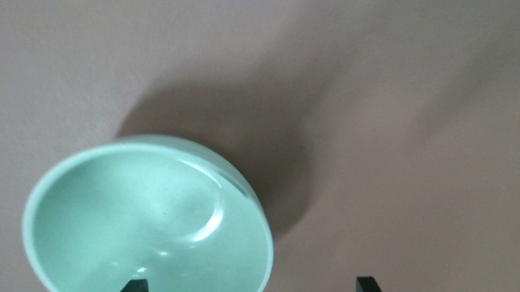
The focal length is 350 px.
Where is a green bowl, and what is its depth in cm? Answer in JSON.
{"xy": [155, 207], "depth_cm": 22.8}
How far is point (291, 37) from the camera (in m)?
0.20
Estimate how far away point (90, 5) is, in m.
0.19
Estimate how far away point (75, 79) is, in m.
0.21
